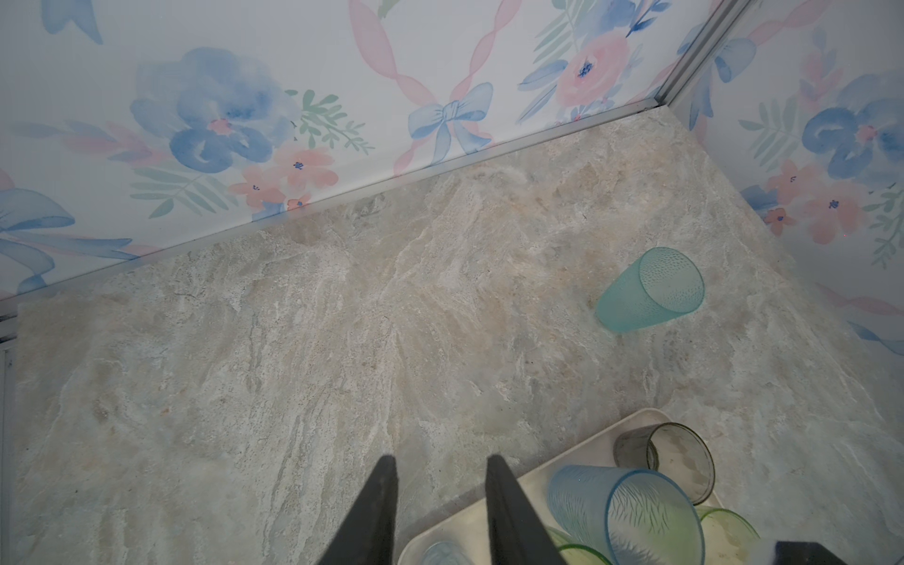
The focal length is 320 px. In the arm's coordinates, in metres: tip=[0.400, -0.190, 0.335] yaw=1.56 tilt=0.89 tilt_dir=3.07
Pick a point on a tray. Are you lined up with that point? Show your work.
Tray: pixel (463, 528)
Going straight down, the gripper lands at: (425, 446)
Error right in the image ≈ 0.045 m
Error up in the image ≈ -0.080 m
Image right, in the arm's axes = (cos(yaw), sin(yaw)) = (cos(1.56), sin(1.56)) = (0.011, 1.000)
Image up, in the arm's axes = (-sin(yaw), cos(yaw)) = (-1.000, 0.011)
Move = error right * image right + error up * image up = 0.045 * (0.011, 1.000) + (-0.080) * (-1.000, 0.011) = (0.080, 0.044) m
New position = tip + move = (0.400, -0.190) + (0.080, 0.044) = (0.480, -0.146) m
Length of the move = sqrt(0.080^2 + 0.044^2) = 0.091 m
Lined up (within 0.02 m)? 0.091 >= 0.02, so no
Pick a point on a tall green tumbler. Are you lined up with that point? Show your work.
Tall green tumbler: pixel (654, 293)
Going straight down, the gripper lands at: (425, 446)
Error right in the image ≈ 0.258 m
Error up in the image ≈ 0.150 m
Image right, in the arm's axes = (cos(yaw), sin(yaw)) = (cos(1.56), sin(1.56)) = (0.011, 1.000)
Image up, in the arm's axes = (-sin(yaw), cos(yaw)) = (-1.000, 0.011)
Move = error right * image right + error up * image up = 0.258 * (0.011, 1.000) + 0.150 * (-1.000, 0.011) = (-0.147, 0.260) m
New position = tip + move = (0.400, -0.190) + (-0.147, 0.260) = (0.253, 0.070) m
Length of the move = sqrt((-0.147)^2 + 0.260^2) = 0.299 m
Lined up (within 0.02 m)? 0.299 >= 0.02, so no
